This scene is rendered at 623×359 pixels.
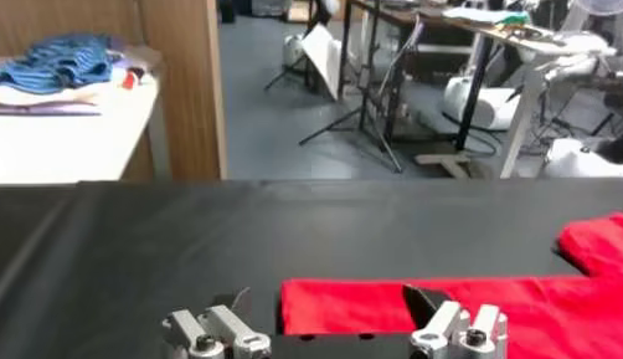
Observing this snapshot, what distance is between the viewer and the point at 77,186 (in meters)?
0.51

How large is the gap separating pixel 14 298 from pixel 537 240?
0.55 m

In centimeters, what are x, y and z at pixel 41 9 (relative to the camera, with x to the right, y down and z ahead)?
(-70.8, -44.4, 108.2)

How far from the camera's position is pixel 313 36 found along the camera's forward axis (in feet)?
10.37

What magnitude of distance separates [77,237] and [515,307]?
0.45m

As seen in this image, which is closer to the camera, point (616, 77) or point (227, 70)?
point (616, 77)

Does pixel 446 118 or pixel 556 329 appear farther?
pixel 446 118

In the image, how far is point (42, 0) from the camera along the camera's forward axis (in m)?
1.07

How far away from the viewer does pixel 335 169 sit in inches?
88.44

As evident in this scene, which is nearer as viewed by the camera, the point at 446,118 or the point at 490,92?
the point at 490,92

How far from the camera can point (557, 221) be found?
516 mm

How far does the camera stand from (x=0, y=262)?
389 mm

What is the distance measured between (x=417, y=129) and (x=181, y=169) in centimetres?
203.2

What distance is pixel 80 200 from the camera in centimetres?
48.1

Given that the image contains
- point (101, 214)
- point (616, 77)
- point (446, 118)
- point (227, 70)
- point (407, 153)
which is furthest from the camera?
point (227, 70)

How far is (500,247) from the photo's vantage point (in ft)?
1.51

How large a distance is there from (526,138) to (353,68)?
4.645 ft

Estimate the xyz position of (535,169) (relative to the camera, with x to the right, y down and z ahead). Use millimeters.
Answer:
(1276, -55, 2311)

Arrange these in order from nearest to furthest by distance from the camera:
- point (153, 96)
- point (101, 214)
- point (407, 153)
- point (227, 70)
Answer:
point (101, 214) → point (153, 96) → point (407, 153) → point (227, 70)

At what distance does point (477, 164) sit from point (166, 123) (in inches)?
70.98

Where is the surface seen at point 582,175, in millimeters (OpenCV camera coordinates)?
(1278, -17, 1906)

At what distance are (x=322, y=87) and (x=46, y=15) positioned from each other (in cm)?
244.1

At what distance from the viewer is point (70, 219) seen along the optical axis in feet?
1.48
